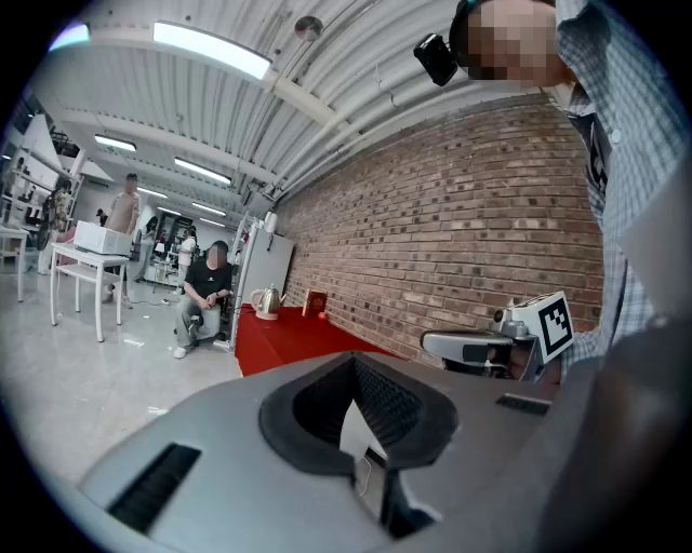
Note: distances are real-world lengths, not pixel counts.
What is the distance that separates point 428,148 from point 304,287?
1705 millimetres

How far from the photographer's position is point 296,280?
6.276 feet

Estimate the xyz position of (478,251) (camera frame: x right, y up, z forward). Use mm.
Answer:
(620, 110, 659)

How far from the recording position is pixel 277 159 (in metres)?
2.355

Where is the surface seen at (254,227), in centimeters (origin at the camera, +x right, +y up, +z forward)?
(-109.0, 54.3, 170.7)

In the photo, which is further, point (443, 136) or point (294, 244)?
point (294, 244)

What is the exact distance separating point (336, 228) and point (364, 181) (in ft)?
1.659

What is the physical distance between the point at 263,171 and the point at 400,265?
3.199 metres

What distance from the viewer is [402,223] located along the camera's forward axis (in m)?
1.008

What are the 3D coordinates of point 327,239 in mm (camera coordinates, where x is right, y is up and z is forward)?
(-217, 351, 1612)

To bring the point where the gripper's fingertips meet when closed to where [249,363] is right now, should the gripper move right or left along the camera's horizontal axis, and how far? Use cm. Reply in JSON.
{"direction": "left", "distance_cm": 62.3}

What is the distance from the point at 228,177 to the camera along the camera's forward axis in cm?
243.1

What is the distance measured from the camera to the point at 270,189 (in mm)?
2686

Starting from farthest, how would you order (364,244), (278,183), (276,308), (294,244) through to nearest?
(278,183)
(294,244)
(364,244)
(276,308)

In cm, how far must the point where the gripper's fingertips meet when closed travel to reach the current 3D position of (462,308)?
77.5

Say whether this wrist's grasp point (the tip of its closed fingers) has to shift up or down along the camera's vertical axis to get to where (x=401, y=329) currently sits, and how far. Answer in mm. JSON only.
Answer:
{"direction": "down", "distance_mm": 263}

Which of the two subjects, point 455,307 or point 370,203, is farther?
point 370,203

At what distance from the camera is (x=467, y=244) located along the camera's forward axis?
27.61 inches

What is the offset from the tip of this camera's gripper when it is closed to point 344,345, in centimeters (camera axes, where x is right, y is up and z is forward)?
(-3.3, -35.0, 77.2)

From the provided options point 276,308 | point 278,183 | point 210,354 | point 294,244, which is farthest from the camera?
point 278,183

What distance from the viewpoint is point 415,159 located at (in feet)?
3.315

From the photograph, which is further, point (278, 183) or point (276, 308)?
point (278, 183)

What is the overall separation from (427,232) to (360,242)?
0.526 meters

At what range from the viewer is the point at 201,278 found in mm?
1473

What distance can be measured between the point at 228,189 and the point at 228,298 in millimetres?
3511

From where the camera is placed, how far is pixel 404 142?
1112 millimetres

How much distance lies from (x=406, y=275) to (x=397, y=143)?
46.88 inches
